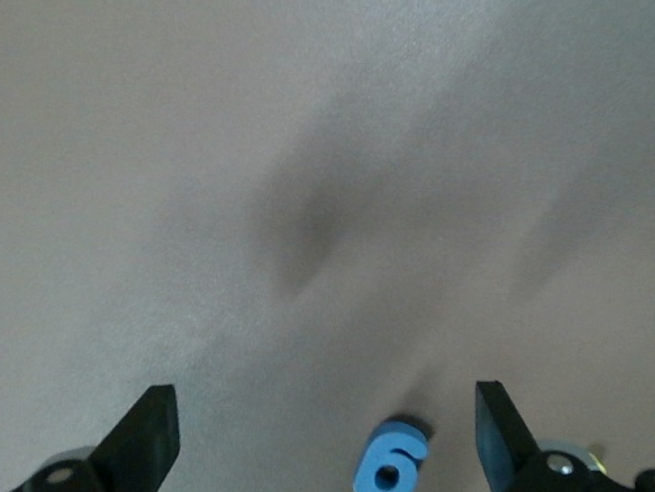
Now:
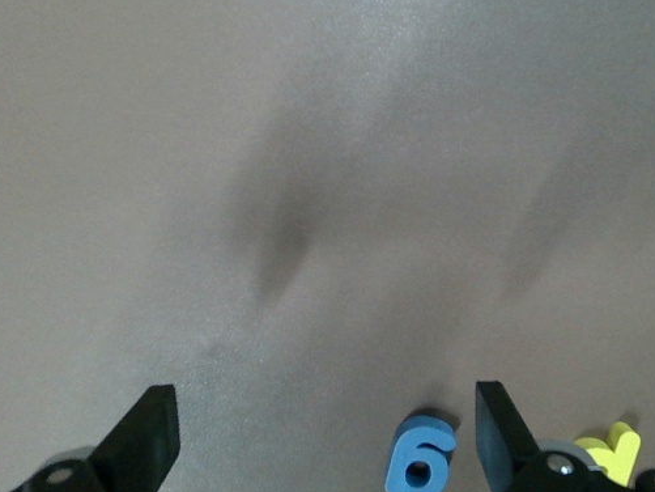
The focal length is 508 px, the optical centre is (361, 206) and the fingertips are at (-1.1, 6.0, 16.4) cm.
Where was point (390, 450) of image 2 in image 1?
[362, 452]
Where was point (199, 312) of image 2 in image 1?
[195, 293]
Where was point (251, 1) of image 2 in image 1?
out of view
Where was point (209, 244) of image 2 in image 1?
[214, 228]
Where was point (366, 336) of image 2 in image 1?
[361, 336]
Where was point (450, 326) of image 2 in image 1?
[446, 330]
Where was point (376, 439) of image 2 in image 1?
[351, 439]
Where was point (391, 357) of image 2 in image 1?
[377, 361]
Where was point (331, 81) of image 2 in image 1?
[355, 87]
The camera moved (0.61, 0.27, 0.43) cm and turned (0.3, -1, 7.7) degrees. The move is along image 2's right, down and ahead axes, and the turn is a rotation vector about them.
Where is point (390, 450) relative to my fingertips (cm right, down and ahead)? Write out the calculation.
Match in image 1: (362, 452)
Lens distortion: small
With the camera's turn undone = (362, 452) rotated by (-0.3, 1, -7.7) degrees = (404, 453)
Parallax in x = 404 - 390 = 14 px
Pixels from centre = 404 - 361 = 43 px
Depth = (focal length * move right - pixels from centre * move ahead) / parallax = (508 * 0.61 - 43 * 0.43) / 14 = (309.88 - 18.49) / 14 = 291.39 / 14 = 20.8 cm
Right of the camera = (x - centre x) * depth / focal length = (390 - 361) * 20.8 / 508 = 1.2 cm
Down from the camera = (y - centre y) * depth / focal length = (450 - 206) * 20.8 / 508 = 10.0 cm
Offset = (right, down, depth) - fingertips = (1.2, 10.0, 20.8) - (-1.1, 6.0, 16.4) = (2.3, 4.0, 4.4) cm
Between the fingers? no
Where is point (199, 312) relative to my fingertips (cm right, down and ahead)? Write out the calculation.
Match in image 1: (195, 293)
Lens distortion: small
With the camera's turn undone = (195, 293) rotated by (-0.3, 1, -7.7) degrees = (218, 316)
Parallax in x = 218 - 199 = 19 px
Pixels from centre = 218 - 361 = -143 px
Depth = (focal length * move right - pixels from centre * move ahead) / parallax = (508 * 0.61 - (-143) * 0.43) / 19 = (309.88 - (-61.49)) / 19 = 371.37 / 19 = 19.5 cm
Right of the camera = (x - centre x) * depth / focal length = (199 - 361) * 19.5 / 508 = -6.2 cm
Down from the camera = (y - centre y) * depth / focal length = (312 - 206) * 19.5 / 508 = 4.1 cm
Offset = (right, down, depth) - fingertips = (-6.2, 4.1, 19.5) - (-1.1, 6.0, 16.4) = (-5.1, -1.9, 3.1) cm
Between the fingers? no
